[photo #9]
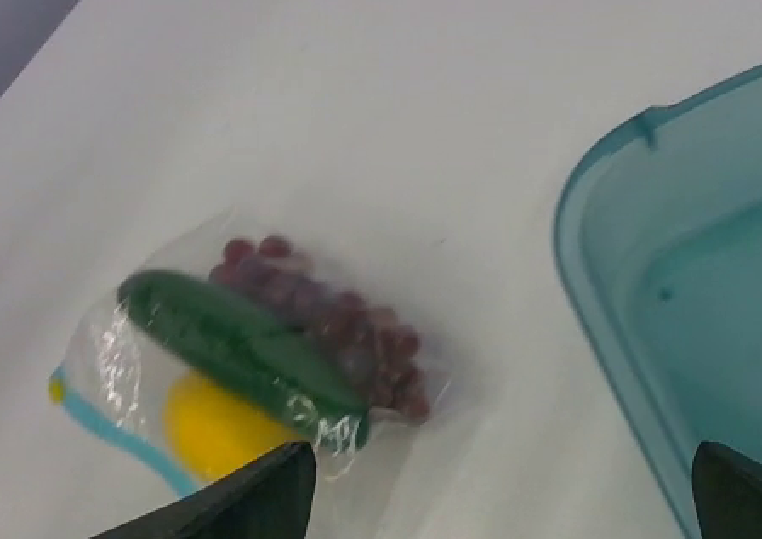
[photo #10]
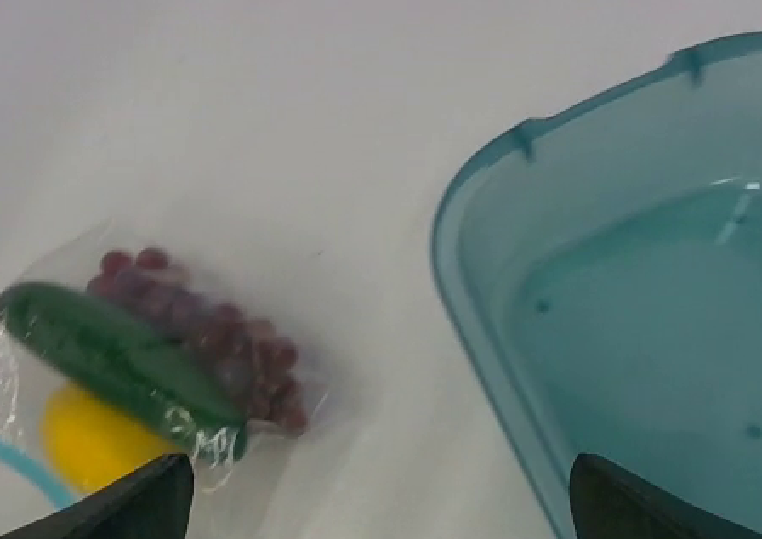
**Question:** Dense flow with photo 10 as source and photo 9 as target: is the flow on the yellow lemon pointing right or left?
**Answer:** right

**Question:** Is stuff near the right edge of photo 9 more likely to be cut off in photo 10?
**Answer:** no

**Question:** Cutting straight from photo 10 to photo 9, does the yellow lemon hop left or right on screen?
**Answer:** right

